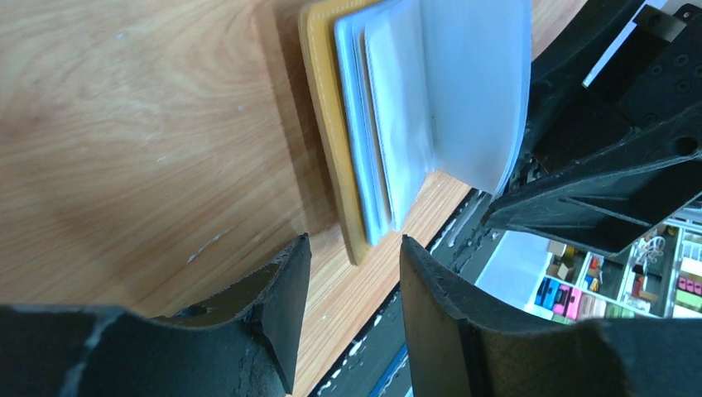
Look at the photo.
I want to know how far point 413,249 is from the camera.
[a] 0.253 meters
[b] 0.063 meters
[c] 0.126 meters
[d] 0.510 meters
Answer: c
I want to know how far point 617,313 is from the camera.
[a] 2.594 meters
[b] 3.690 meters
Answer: b
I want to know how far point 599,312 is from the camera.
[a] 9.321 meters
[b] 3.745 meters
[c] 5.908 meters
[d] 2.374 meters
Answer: b
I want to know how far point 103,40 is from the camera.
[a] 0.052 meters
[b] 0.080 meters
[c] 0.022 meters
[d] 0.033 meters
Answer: b
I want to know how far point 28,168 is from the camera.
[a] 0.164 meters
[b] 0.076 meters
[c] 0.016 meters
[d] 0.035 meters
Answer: b
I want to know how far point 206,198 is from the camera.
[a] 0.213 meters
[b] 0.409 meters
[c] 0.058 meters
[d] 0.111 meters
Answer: d
